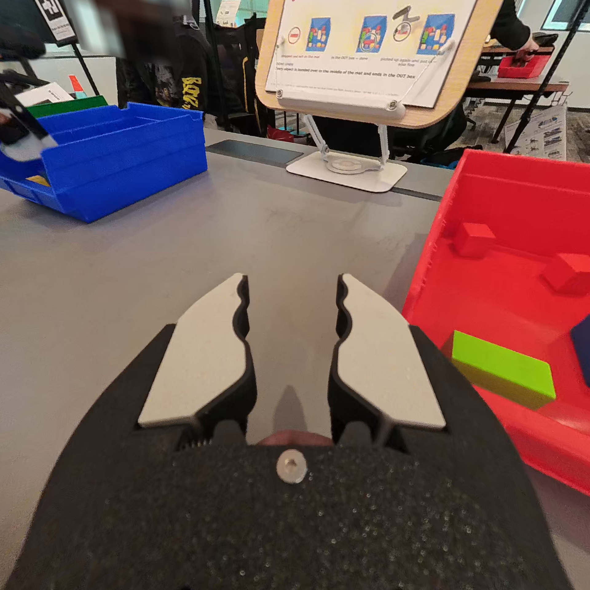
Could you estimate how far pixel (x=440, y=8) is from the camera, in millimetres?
Its depth is about 316 mm.
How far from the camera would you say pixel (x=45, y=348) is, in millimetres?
Maybe 221 mm.
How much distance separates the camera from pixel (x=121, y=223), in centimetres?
About 37.6 cm.
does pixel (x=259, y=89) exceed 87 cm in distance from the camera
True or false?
False
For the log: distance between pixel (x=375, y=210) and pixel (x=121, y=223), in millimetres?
That's roughly 398 mm.
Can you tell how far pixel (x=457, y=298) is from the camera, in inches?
It's 10.2 in away.
